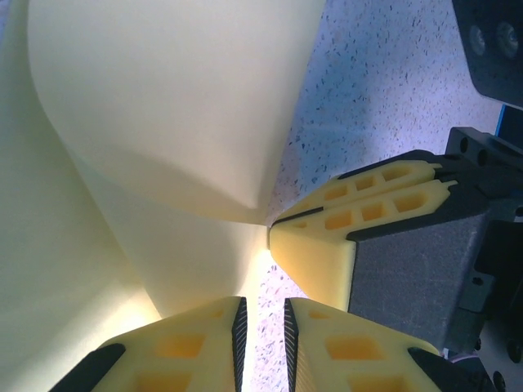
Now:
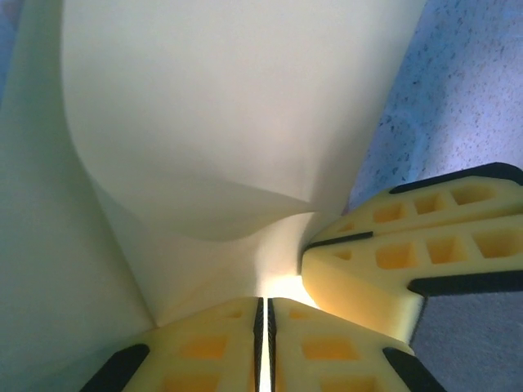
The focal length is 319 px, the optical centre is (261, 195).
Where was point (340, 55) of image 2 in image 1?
[239, 94]
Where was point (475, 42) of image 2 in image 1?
[374, 72]
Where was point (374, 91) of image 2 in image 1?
[278, 118]
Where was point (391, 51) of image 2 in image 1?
[288, 86]
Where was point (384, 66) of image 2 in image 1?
[284, 98]
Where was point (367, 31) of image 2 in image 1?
[261, 74]
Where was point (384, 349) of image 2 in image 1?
on the gripper
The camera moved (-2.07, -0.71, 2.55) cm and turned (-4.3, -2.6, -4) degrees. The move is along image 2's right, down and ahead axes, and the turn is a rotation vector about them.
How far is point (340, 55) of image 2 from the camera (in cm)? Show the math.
In image 1: (239, 94)
Lens distortion: small
Without the rotation = (239, 94) rotated by (4.3, 2.6, 4) degrees = (261, 66)
Shift in x = 261 - 340 = -79 px
Pixels from centre = 261 - 261 = 0 px
Depth = (focal length * move right - pixels from centre * move ahead) / shift = (319 * (-2.07) - 0 * 2.55) / (-79) = (-660.33 - 0) / (-79) = -660.33 / (-79) = 8.4 cm
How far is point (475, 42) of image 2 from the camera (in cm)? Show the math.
In image 1: (374, 72)
Lens distortion: small
Without the rotation = (374, 72) rotated by (4.3, 2.6, 4) degrees = (404, 50)
Shift in x = 404 - 475 = -71 px
Pixels from centre = 404 - 261 = 143 px
Depth = (focal length * move right - pixels from centre * move ahead) / shift = (319 * (-2.07) - 143 * 2.55) / (-71) = (-660.33 - 364.65) / (-71) = -1024.98 / (-71) = 14.4 cm
